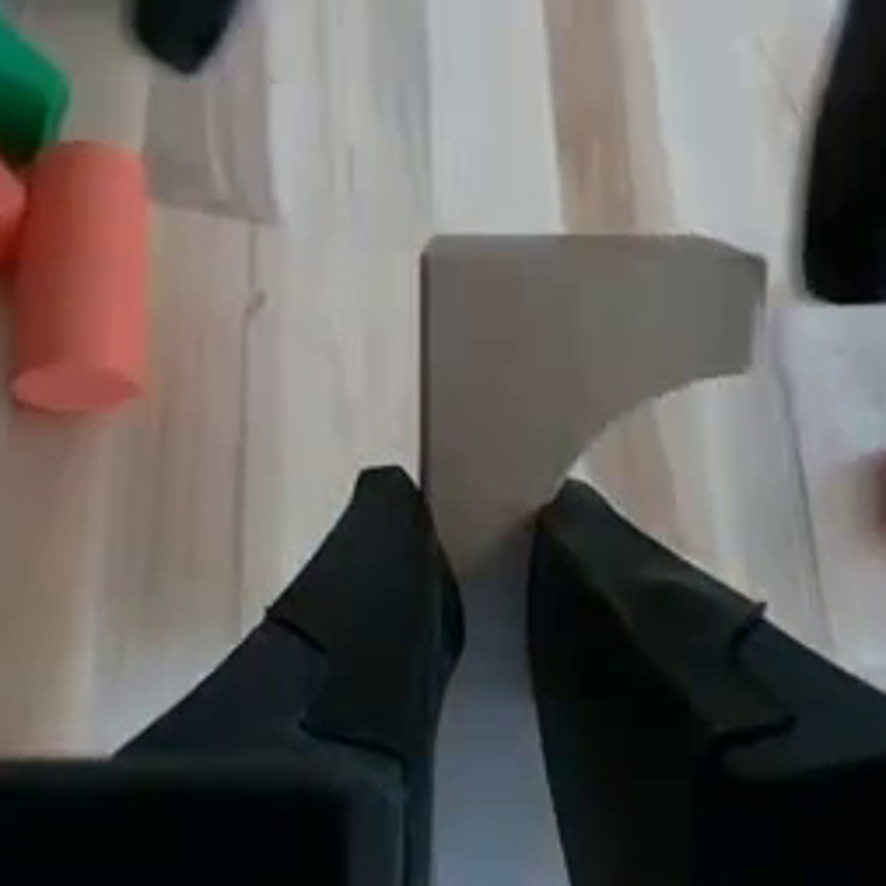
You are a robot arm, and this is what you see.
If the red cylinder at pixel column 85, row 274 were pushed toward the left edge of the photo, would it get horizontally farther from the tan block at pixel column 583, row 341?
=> yes
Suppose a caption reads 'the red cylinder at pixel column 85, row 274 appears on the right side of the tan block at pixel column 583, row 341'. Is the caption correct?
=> no
